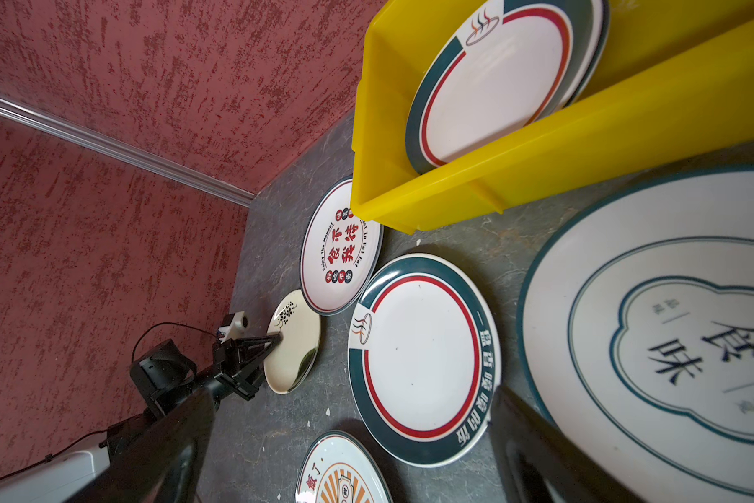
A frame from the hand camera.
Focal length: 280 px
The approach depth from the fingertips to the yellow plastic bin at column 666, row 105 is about 3.1 inches.
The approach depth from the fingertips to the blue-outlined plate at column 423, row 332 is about 6.1 inches.
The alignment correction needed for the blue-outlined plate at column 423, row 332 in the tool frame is 3.1 inches right and 4.5 inches down.
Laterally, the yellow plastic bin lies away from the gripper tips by 5.9 inches right.
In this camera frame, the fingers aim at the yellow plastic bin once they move up.
